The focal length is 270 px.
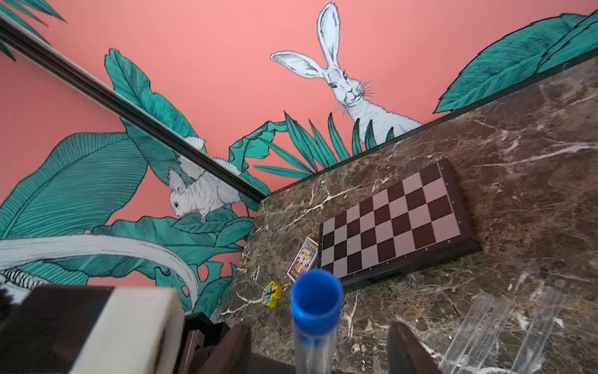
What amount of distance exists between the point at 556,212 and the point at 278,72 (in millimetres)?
512

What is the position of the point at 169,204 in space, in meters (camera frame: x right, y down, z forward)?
(-0.373, 0.046, 0.816)

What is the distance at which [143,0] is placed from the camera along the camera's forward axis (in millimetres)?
536

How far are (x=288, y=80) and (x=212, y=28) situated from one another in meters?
0.175

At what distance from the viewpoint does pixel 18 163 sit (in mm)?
634

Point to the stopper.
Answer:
(316, 298)

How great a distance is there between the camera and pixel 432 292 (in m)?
0.367

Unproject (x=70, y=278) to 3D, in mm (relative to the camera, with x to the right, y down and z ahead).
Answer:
(-506, 188, 646)

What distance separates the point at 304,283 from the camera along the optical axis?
75 mm

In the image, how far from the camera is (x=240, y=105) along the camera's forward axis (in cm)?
68.3

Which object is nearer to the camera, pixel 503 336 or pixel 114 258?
pixel 503 336

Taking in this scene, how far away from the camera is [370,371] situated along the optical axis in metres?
0.384

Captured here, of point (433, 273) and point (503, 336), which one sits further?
point (433, 273)

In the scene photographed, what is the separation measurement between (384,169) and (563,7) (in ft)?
1.140

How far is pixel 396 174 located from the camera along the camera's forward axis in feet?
1.722

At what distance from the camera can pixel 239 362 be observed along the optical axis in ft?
0.263

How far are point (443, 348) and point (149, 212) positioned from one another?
749mm

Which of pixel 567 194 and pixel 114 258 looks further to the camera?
pixel 114 258
